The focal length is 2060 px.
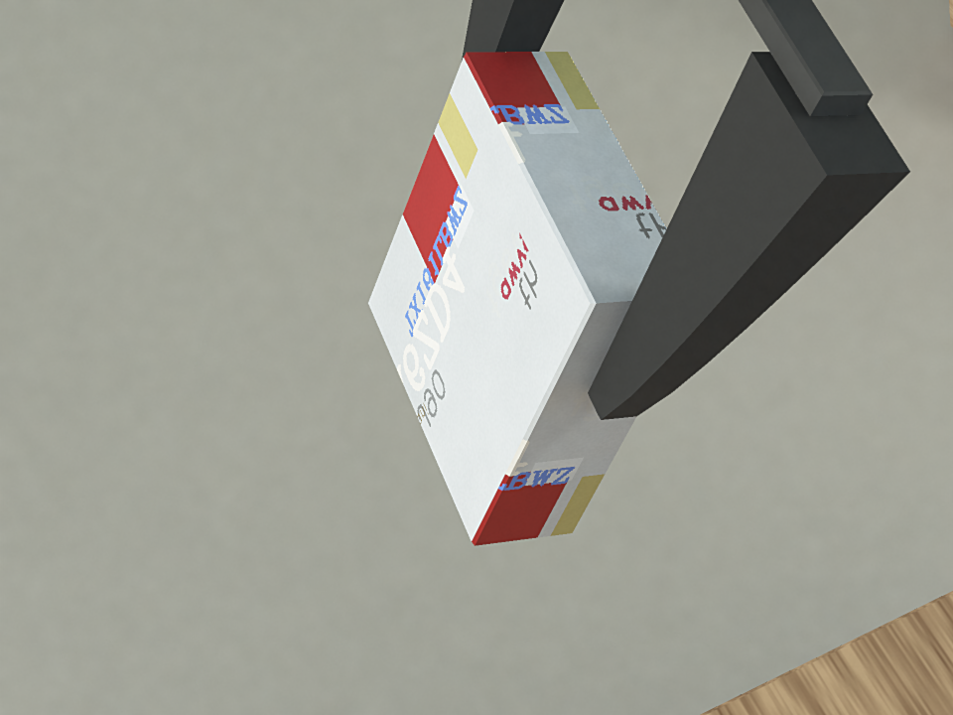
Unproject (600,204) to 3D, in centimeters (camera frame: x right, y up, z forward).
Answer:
(2.7, 3.3, 44.4)

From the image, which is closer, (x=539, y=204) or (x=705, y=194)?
(x=705, y=194)

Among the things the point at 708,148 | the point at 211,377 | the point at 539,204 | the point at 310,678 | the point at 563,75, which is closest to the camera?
the point at 708,148

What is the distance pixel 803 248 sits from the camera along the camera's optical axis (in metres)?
0.381

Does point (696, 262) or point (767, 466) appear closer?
point (696, 262)

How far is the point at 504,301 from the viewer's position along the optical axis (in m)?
0.457

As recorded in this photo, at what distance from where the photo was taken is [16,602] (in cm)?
150.6

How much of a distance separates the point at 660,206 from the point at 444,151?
1146 millimetres

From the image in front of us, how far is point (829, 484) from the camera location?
55.84 inches

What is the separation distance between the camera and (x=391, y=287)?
1.672ft

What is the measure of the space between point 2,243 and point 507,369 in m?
1.355

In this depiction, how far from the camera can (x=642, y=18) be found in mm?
1748

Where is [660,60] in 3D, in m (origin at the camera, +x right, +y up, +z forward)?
(0.153, 0.248, 1.712)

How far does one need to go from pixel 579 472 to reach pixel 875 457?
0.986 metres

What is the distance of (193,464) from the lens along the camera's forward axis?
155.1 centimetres

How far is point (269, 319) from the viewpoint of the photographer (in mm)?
1626

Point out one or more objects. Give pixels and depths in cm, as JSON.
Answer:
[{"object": "box", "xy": [516, 291], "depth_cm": 45.1}]

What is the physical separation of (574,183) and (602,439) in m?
0.060
